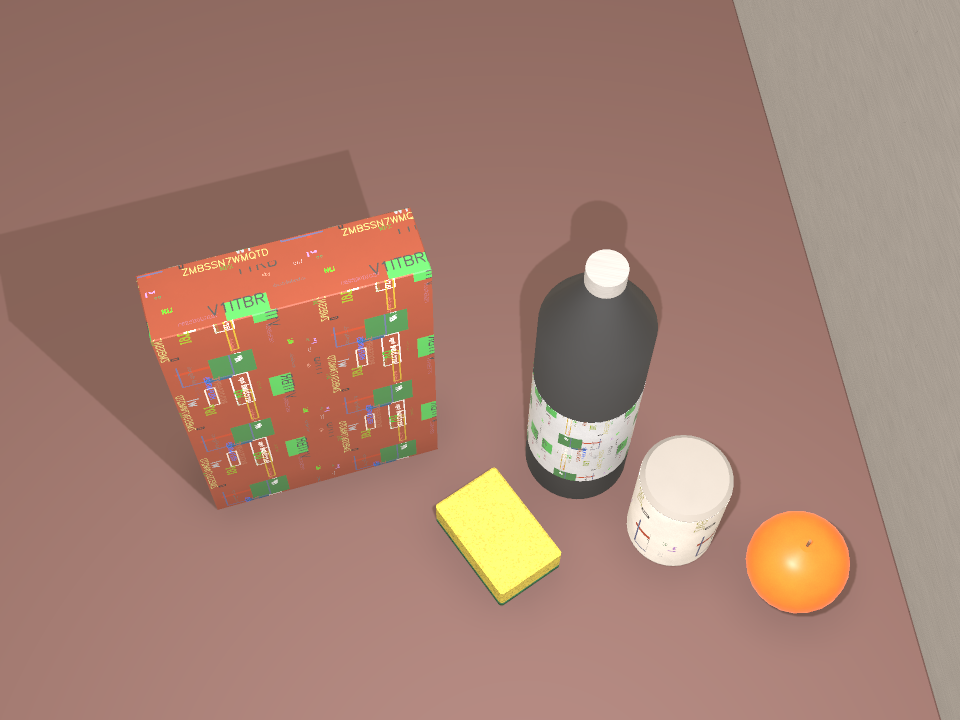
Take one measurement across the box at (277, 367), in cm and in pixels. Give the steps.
True span ≈ 19.4 cm
Opposite edges: (172, 394), (433, 328)
Apparent span = √((433 − 172)² + (394 − 328)²) = 269 px
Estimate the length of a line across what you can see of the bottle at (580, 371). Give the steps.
True span ≈ 8.4 cm
Opposite edges: (534, 360), (643, 387)
Apparent span = √((643 − 534)² + (387 − 360)²) = 112 px
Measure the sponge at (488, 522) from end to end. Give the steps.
True span ≈ 9.9 cm
Opposite edges: (462, 487), (534, 583)
Apparent span = √((534 − 462)² + (583 − 487)²) = 120 px
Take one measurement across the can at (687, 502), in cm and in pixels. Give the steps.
True span ≈ 7.0 cm
Opposite edges: (635, 488), (723, 513)
Apparent span = √((723 − 635)² + (513 − 488)²) = 91 px
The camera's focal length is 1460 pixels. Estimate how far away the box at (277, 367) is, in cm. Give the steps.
Distance from the camera = focal length × true span / apparent span = 1460 × 19.4 / 269 = 105.3 cm
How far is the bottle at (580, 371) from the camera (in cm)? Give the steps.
Distance from the camera = focal length × true span / apparent span = 1460 × 8.4 / 112 = 109.5 cm
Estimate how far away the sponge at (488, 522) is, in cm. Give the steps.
Distance from the camera = focal length × true span / apparent span = 1460 × 9.9 / 120 = 120.5 cm
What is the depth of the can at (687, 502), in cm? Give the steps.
Distance from the camera = focal length × true span / apparent span = 1460 × 7.0 / 91 = 112.3 cm
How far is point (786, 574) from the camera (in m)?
1.15
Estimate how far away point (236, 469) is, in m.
1.19
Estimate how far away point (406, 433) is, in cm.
122.4
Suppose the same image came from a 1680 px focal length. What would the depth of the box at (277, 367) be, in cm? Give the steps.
Distance from the camera = focal length × true span / apparent span = 1680 × 19.4 / 269 = 121.2 cm
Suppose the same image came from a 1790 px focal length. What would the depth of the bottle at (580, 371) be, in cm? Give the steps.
Distance from the camera = focal length × true span / apparent span = 1790 × 8.4 / 112 = 134.2 cm
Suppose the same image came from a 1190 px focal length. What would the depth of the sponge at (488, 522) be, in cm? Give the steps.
Distance from the camera = focal length × true span / apparent span = 1190 × 9.9 / 120 = 98.2 cm
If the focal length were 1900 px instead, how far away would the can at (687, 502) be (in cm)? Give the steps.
Distance from the camera = focal length × true span / apparent span = 1900 × 7.0 / 91 = 146.2 cm
